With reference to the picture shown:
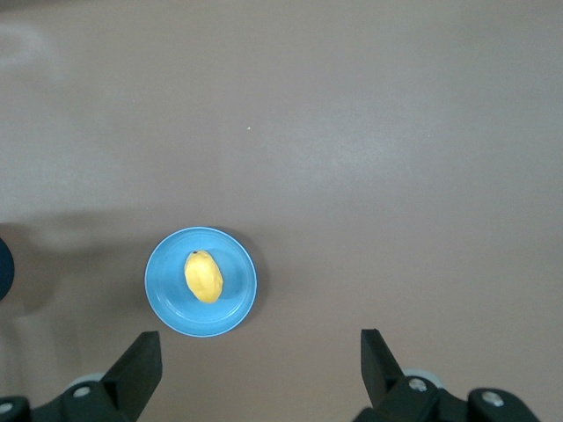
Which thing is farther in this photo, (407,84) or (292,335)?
(292,335)

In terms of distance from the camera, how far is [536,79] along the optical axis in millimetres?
574

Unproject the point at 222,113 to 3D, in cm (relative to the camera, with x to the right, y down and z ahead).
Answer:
(-10.7, -17.2, 59.2)

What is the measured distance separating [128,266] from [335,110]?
463mm

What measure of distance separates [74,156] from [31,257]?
0.667 feet

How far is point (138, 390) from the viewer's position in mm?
125

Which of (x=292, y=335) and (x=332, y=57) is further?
(x=292, y=335)

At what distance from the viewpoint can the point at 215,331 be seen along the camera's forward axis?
0.600 meters

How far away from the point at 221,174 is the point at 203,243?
0.126 metres

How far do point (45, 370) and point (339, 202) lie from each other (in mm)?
633

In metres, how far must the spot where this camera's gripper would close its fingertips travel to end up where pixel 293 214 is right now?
0.443

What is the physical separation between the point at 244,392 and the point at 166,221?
348 mm

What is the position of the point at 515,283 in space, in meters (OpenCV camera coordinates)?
(0.414, 0.127, 0.601)

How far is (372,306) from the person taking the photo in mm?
610

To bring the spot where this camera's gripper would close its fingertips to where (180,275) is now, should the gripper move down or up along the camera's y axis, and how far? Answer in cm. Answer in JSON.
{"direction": "down", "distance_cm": 5.3}

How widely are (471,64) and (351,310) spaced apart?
0.474 metres

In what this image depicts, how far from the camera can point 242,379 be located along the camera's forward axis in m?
0.626

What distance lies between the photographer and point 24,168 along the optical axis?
607 mm

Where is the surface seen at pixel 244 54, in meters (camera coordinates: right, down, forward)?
(-0.066, -0.271, 0.583)

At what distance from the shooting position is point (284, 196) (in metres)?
0.600

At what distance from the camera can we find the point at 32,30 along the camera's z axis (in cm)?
58.8

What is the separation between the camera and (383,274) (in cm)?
60.6

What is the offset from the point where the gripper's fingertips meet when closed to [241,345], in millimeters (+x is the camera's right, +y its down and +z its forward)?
(-66, 185, 458)

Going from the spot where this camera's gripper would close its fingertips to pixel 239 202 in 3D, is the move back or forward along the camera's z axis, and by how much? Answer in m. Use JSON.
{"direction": "forward", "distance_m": 0.439}
